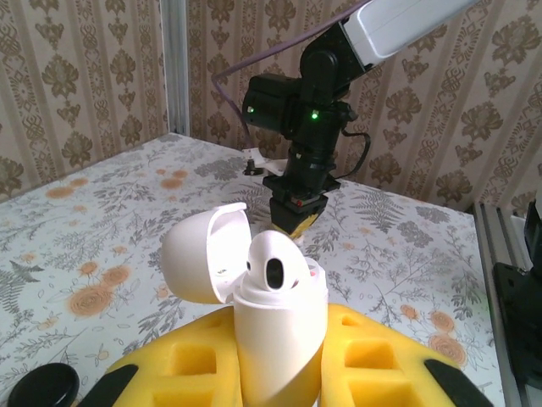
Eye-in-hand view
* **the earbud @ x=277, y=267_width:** 1.2 centimetres
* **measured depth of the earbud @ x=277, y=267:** 6.7 centimetres
